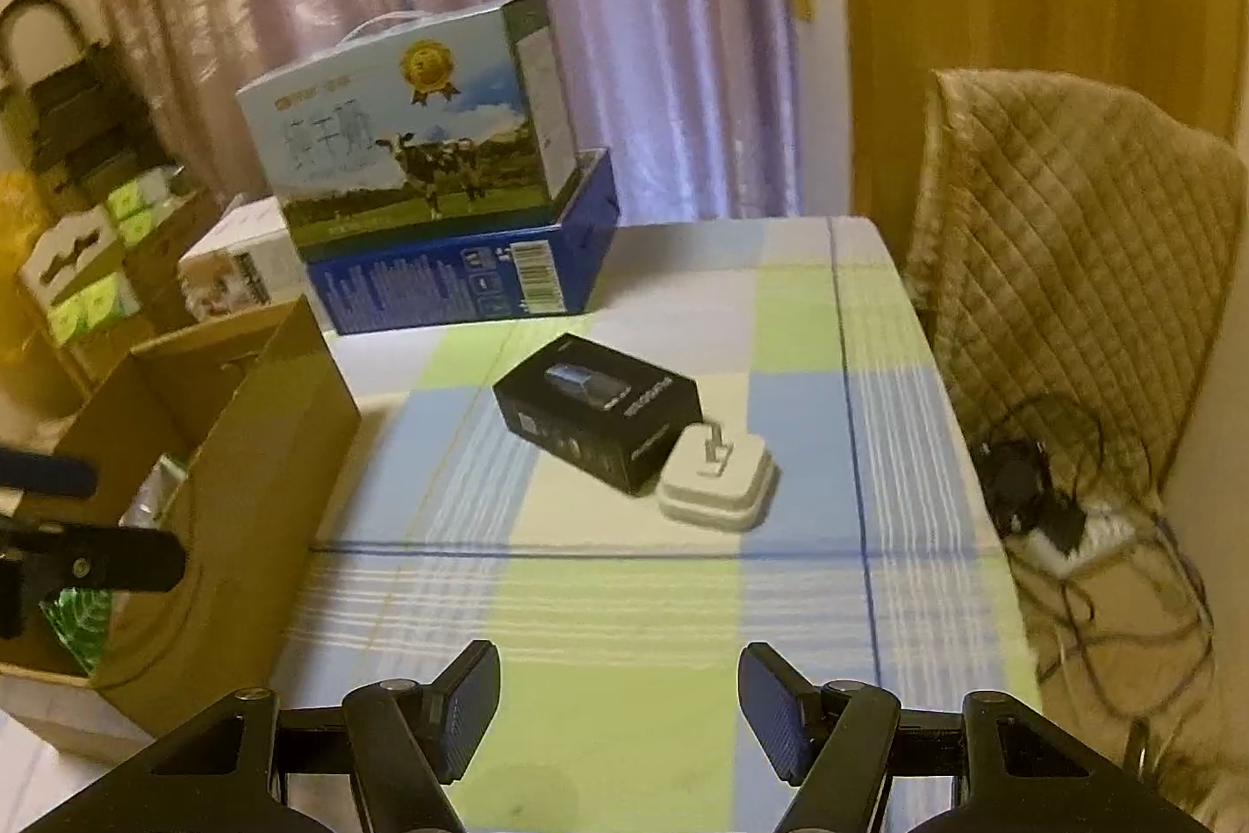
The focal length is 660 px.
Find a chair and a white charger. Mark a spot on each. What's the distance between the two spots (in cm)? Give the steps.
Chair: at (1069, 243), depth ≈ 53.7 cm
White charger: at (718, 484), depth ≈ 38.6 cm
Difference in the image plane ≈ 49.4 cm
Depth difference = 53.7 − 38.6 = 15.1 cm
Straight-line distance = √(difference in the image plane² + depth difference²) = √(49.4² + 15.1²) = 51.7 cm
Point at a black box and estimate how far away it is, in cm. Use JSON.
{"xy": [599, 423], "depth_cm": 41.4}
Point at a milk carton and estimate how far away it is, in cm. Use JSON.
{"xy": [411, 138], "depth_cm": 47.2}
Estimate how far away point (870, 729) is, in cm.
8.1
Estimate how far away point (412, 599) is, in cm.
40.0
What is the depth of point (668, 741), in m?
0.313
